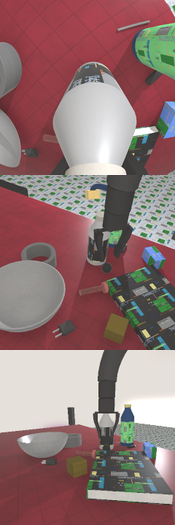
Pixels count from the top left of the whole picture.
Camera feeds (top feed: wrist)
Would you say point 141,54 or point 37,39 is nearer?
point 141,54

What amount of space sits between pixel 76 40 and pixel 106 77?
93 millimetres

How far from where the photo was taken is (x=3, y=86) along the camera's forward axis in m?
0.142

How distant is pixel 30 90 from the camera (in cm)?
19.6

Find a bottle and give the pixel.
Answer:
(94, 125)

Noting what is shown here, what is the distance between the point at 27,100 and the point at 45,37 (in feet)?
0.402

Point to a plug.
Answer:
[153,77]

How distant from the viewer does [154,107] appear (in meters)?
0.200

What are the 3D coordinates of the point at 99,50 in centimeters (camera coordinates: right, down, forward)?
(1.8, -5.6, 16.7)

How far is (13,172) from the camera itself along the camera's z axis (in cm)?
36.0

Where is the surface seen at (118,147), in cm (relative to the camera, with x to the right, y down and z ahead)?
(1.5, 2.9, 4.9)

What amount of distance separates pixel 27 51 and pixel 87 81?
14.4cm

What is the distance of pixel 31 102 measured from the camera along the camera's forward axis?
0.673 feet

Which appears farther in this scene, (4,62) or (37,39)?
(37,39)

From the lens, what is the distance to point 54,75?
0.184 m

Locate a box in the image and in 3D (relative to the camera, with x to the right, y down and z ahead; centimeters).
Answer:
(171, 119), at (15.3, 5.7, 16.6)

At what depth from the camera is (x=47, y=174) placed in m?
0.317

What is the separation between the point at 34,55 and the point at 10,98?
0.111 m

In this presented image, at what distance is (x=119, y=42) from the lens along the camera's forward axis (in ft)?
0.528
